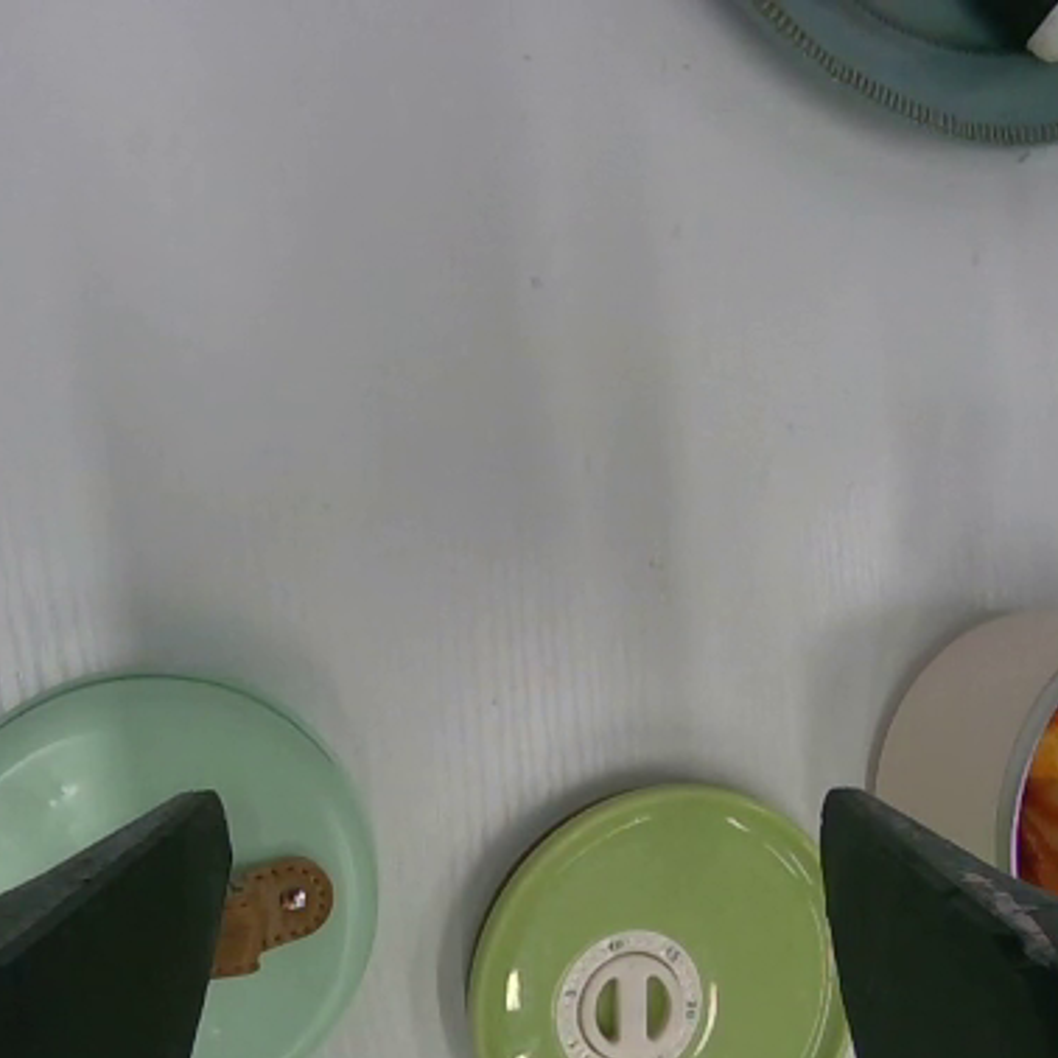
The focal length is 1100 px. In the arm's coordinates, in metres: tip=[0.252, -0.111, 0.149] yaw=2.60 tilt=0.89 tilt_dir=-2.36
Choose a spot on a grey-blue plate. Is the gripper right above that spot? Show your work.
Grey-blue plate: pixel (925, 57)
Spot straight below the gripper: (368, 733)
Error right in the image ≈ 0.150 m
Error up in the image ≈ 0.183 m
Image right, in the arm's axes = (cos(yaw), sin(yaw)) = (cos(2.60), sin(2.60)) = (-0.857, 0.516)
Image up, in the arm's axes = (-sin(yaw), cos(yaw)) = (-0.516, -0.857)
Move = error right × image right + error up × image up = 0.150 × (-0.857, 0.516) + 0.183 × (-0.516, -0.857) = (-0.223, -0.079) m
Target = tip + move = (0.252, -0.111) + (-0.223, -0.079) = (0.029, -0.190) m
Distance to move = √((-0.223)² + (-0.079)²) = 0.237 m
Lined up (within 0.02 m)? 0.237 ≥ 0.02, so no
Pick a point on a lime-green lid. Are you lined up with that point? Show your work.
Lime-green lid: pixel (650, 986)
Spot straight below the gripper: (368, 733)
Error right in the image ≈ 0.076 m
Error up in the image ≈ -0.071 m
Image right, in the arm's axes = (cos(yaw), sin(yaw)) = (cos(2.60), sin(2.60)) = (-0.857, 0.516)
Image up, in the arm's axes = (-sin(yaw), cos(yaw)) = (-0.516, -0.857)
Move = error right × image right + error up × image up = 0.076 × (-0.857, 0.516) + (-0.071) × (-0.516, -0.857) = (-0.028, 0.100) m
Target = tip + move = (0.252, -0.111) + (-0.028, 0.100) = (0.224, -0.011) m
Distance to move = √((-0.028)² + 0.100²) = 0.104 m
Lined up (within 0.02 m)? 0.104 ≥ 0.02, so no
